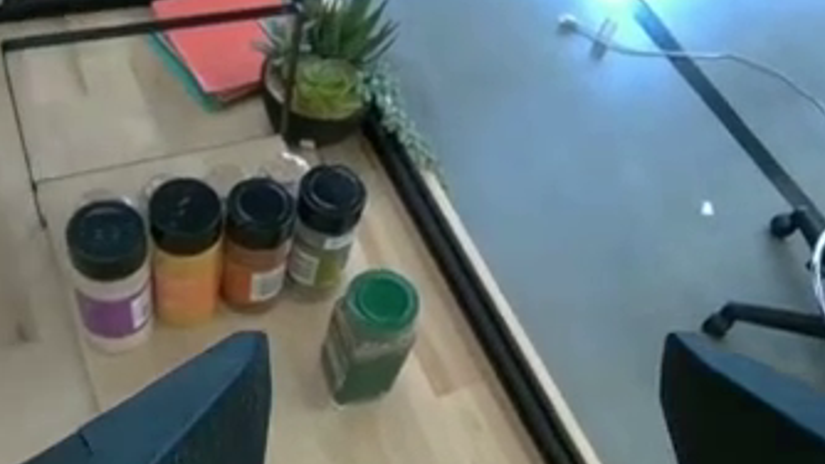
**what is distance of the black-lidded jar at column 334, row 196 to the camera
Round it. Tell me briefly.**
The black-lidded jar at column 334, row 196 sits about 52 cm away.

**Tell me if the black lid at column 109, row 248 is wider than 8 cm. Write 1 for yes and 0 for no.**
0

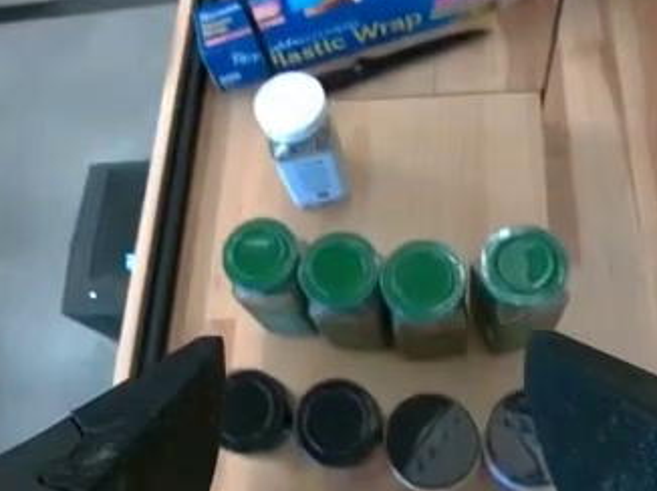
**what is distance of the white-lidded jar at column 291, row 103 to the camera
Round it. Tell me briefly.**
The white-lidded jar at column 291, row 103 sits about 40 cm away.

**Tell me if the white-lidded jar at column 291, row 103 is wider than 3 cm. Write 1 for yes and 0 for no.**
1

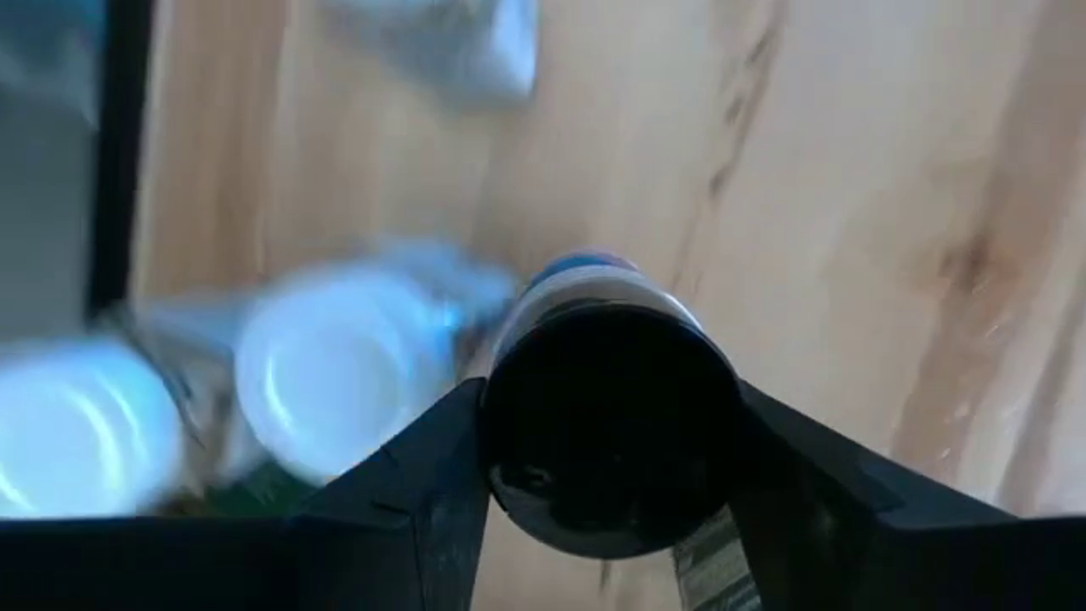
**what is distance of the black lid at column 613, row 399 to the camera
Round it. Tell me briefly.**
The black lid at column 613, row 399 sits about 9 cm away.

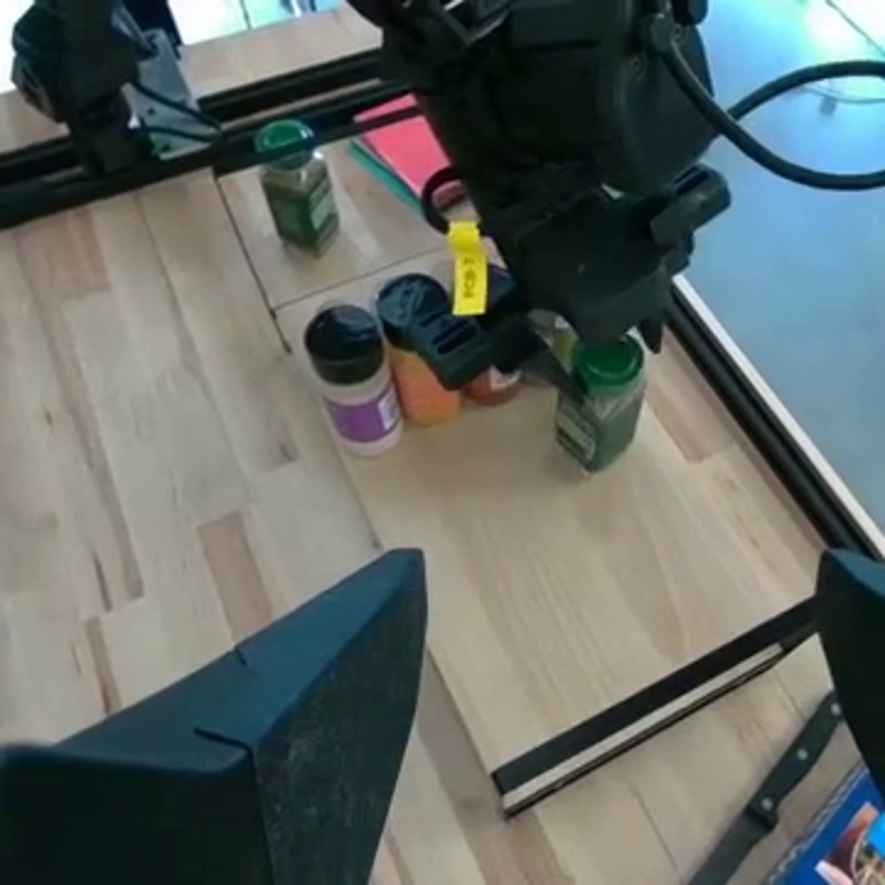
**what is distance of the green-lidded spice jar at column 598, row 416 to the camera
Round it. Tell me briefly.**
The green-lidded spice jar at column 598, row 416 sits about 49 cm away.

